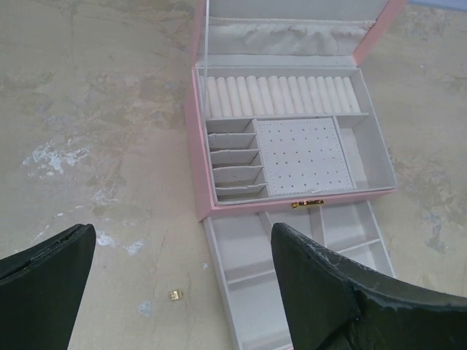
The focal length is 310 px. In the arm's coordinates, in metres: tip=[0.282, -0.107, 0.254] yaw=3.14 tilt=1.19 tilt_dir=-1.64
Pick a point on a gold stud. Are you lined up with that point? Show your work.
Gold stud: at (176, 294)
Spot straight below the gripper: (155, 269)
Gap right in the picture ≈ 0.025 m
Gap up in the picture ≈ -0.029 m
Picture right, in the arm's axes = (cos(yaw), sin(yaw)) = (cos(3.14), sin(3.14)) = (-1.000, 0.002)
Picture up, in the arm's axes = (-sin(yaw), cos(yaw)) = (-0.002, -1.000)
Move = gap right * picture right + gap up * picture up = 0.025 * (-1.000, 0.002) + (-0.029) * (-0.002, -1.000) = (-0.025, 0.029) m
New position = tip + move = (0.282, -0.107) + (-0.025, 0.029) = (0.257, -0.078) m
Length of the move = sqrt((-0.025)^2 + 0.029^2) = 0.038 m
Lined up (within 0.02 m)? 0.038 >= 0.02, so no
